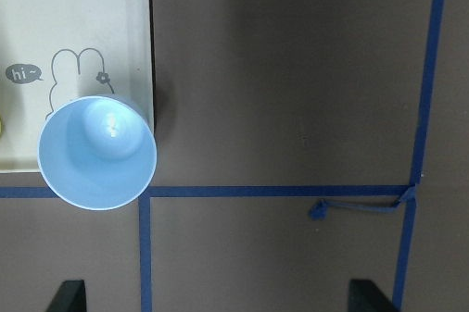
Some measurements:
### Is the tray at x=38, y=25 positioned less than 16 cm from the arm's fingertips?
no

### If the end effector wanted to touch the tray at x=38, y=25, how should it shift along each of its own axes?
13.0 cm to the left, 12.2 cm up, 18.8 cm forward

